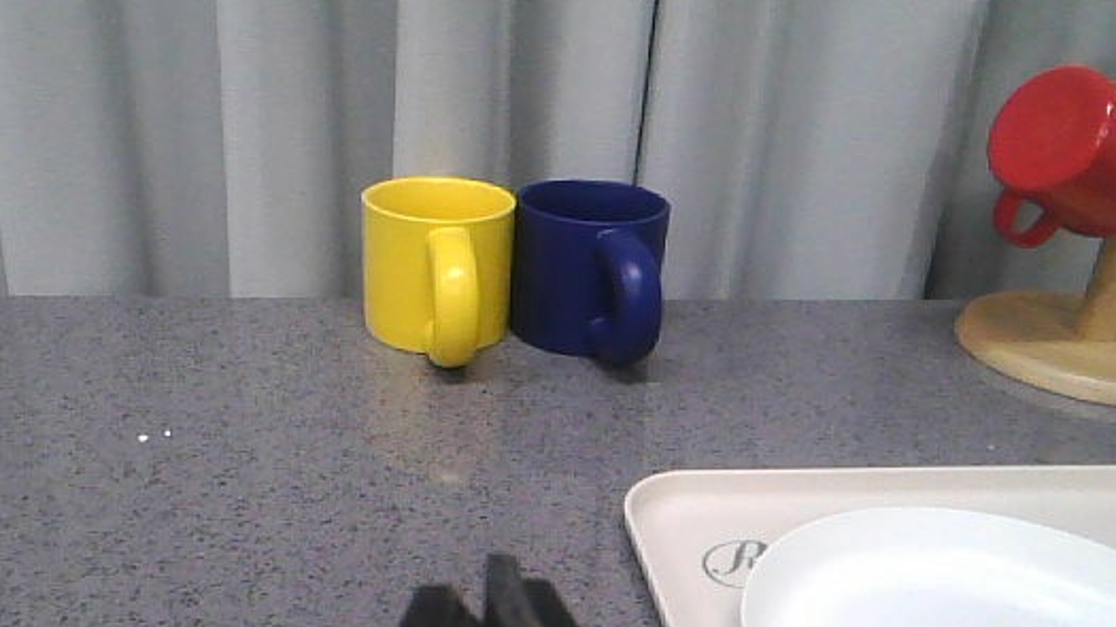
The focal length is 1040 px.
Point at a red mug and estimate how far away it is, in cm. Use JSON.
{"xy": [1074, 137], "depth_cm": 51.2}
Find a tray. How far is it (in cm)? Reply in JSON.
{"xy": [700, 526], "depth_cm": 44.8}
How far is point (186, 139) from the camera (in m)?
0.649
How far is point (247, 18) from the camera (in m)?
0.589
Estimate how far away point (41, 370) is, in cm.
56.5
